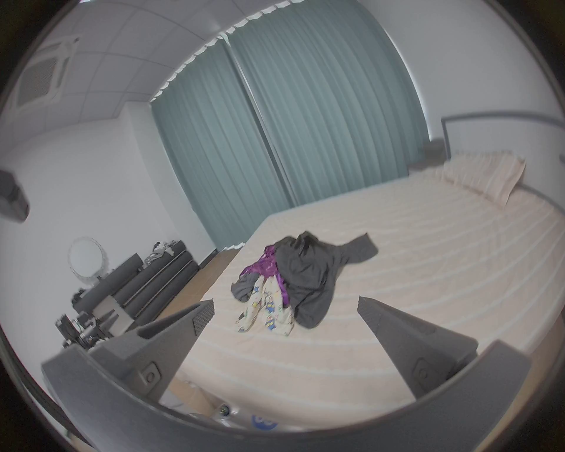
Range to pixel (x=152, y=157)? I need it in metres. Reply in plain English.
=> From the viewpoint of this photo, pixel (x=152, y=157) is 1.702 m away.
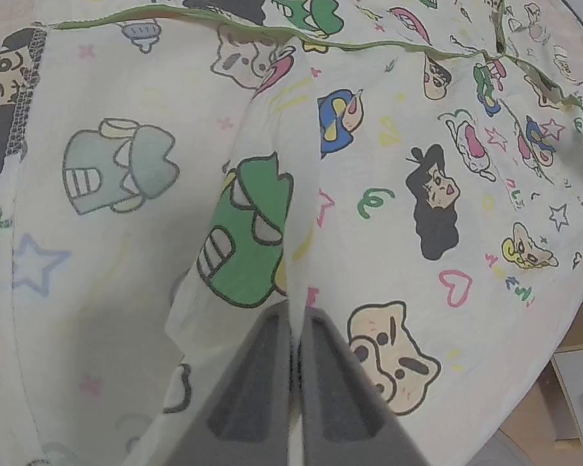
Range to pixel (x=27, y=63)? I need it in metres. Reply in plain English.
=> From the viewpoint of this photo, pixel (x=27, y=63) is 0.099 m away.
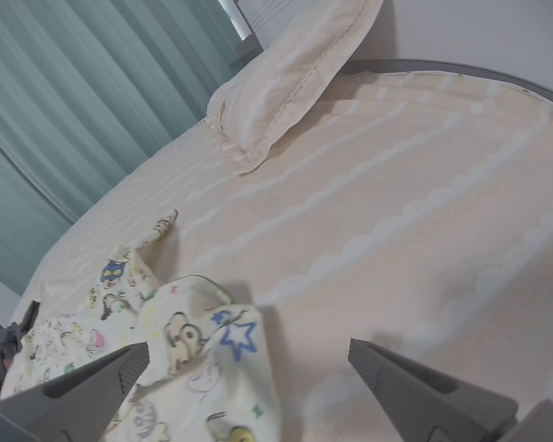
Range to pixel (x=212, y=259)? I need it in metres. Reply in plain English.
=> From the viewpoint of this photo, pixel (x=212, y=259) is 0.208 m away.
